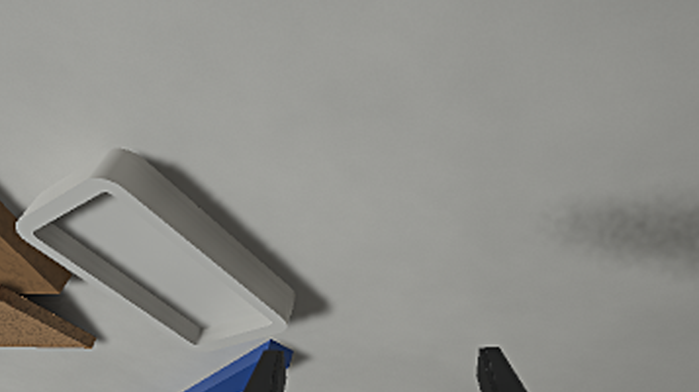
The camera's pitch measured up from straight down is 45 deg.
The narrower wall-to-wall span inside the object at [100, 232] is 2 in.
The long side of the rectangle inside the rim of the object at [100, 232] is 4 in.
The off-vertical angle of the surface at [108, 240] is 90 deg.
